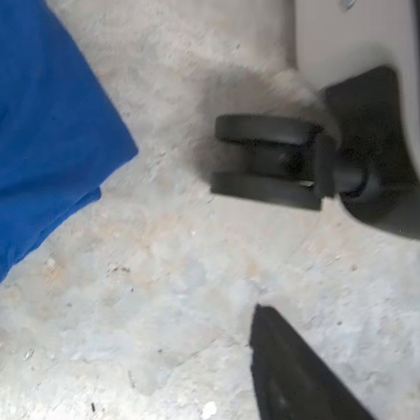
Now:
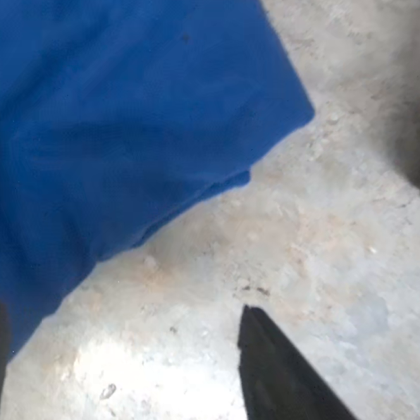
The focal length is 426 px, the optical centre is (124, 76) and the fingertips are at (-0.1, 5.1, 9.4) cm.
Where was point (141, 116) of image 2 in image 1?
[32, 166]
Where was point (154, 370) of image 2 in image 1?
[58, 335]
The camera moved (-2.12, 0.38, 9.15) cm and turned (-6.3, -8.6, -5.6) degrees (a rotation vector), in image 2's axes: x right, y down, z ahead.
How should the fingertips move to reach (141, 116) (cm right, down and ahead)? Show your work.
Match in image 1: (32, 166)
Lens distortion: small
With the camera's turn undone = (32, 166) rotated by (6.3, 8.6, 5.6) degrees = (92, 111)
Shift in x = 92 − 141 = -49 px
Pixels from centre = 92 − 124 = -32 px
Depth = (focal length × move right − pixels from centre × move ahead) ÷ shift = (426 × (-2.12) − (-32) × 9.15) ÷ (-49) = (-903.12 − (-292.8)) ÷ (-49) = -610.32 ÷ (-49) = 12.5 cm
Right of the camera = (x − centre x) × depth ÷ focal length = (141 − 124) × 12.5 ÷ 426 = 0.5 cm
Down from the camera = (y − centre y) × depth ÷ focal length = (116 − 76) × 12.5 ÷ 426 = 1.2 cm
From the fingertips = (right, down, depth) − fingertips = (0.5, 1.2, 12.5) − (-0.1, 5.1, 9.4) = (0.6, -3.9, 3.1) cm
If I closed now, would that point be between the fingertips? no
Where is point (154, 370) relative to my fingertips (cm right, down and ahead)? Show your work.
Match in image 1: (58, 335)
Lens distortion: small
With the camera's turn undone = (58, 335) rotated by (6.3, 8.6, 5.6) degrees = (103, 267)
Shift in y = 267 − 370 = -103 px
Pixels from centre = 267 − 76 = 191 px
Depth = (focal length × move down − pixels from centre × move ahead) ÷ shift = (426 × 0.38 − 191 × 9.15) ÷ (-103) = (161.88 − 1747.65) ÷ (-103) = -1585.77 ÷ (-103) = 15.4 cm
Right of the camera ≈ 1.1 cm
Down from the camera ≈ 9.9 cm
From the fingertips = (right, down, depth) − fingertips = (1.1, 9.9, 15.4) − (-0.1, 5.1, 9.4) = (1.2, 4.8, 6.0) cm
If I closed now, would that point be between the fingertips? no
